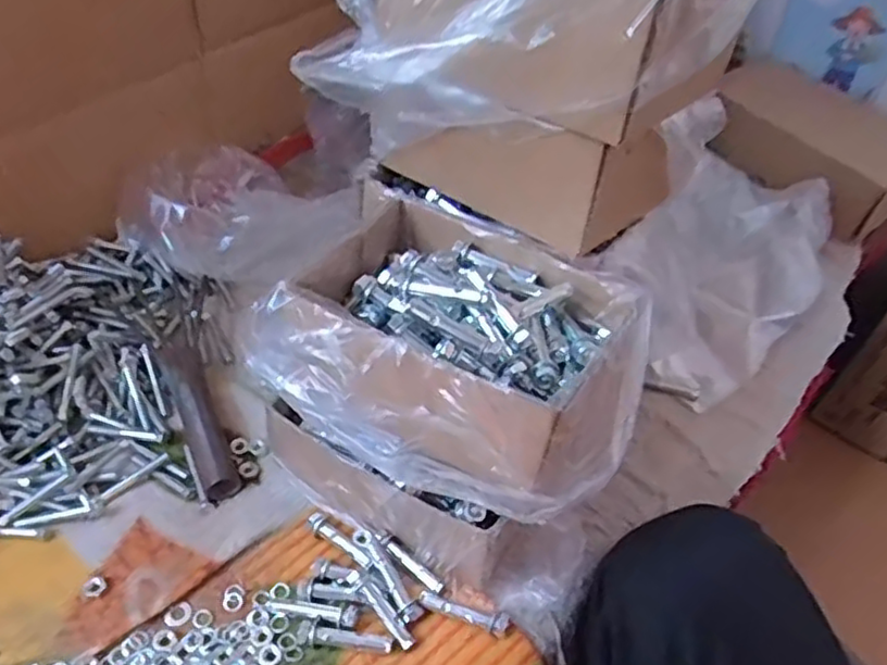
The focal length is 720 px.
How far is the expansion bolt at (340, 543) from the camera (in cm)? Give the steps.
Edge pixels: (310, 515), (368, 569)
Real size ≈ 5.2 cm
Size in pixels = sqrt((368 - 310)^2 + (569 - 515)^2) = 79 px
Depth = focal length * real size / size in pixels = 720 * 5.2 / 79 = 47.4 cm
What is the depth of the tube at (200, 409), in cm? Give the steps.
Edge pixels: (170, 338), (226, 499)
Real size ≈ 12.5 cm
Size in pixels = sqrt((226 - 170)^2 + (499 - 338)^2) = 170 px
Depth = focal length * real size / size in pixels = 720 * 12.5 / 170 = 52.9 cm
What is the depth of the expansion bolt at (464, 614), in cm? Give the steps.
Edge pixels: (418, 595), (508, 628)
Real size ≈ 5.9 cm
Size in pixels = sqrt((508 - 418)^2 + (628 - 595)^2) = 96 px
Depth = focal length * real size / size in pixels = 720 * 5.9 / 96 = 44.2 cm
